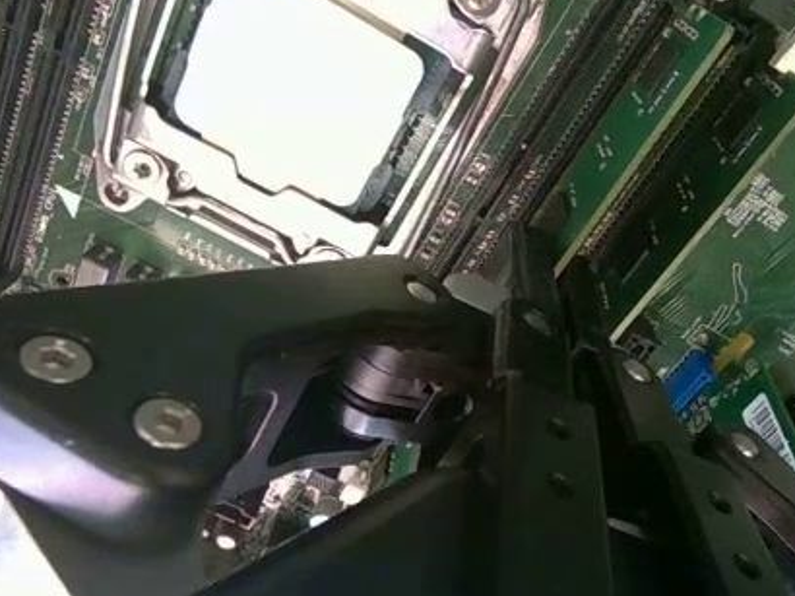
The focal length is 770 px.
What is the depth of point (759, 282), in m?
0.18
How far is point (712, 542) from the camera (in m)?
0.09
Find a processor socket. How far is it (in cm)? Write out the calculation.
Pixel: (320, 53)
Edge pixels: (130, 9), (494, 114)
Apparent span = √((494 − 130)² + (114 − 9)²) = 379 px
Physical span ≈ 7.7 cm
Distance = focal length × physical span / apparent span = 770 × 7.7 / 379 = 15.6 cm
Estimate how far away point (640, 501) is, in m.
0.10
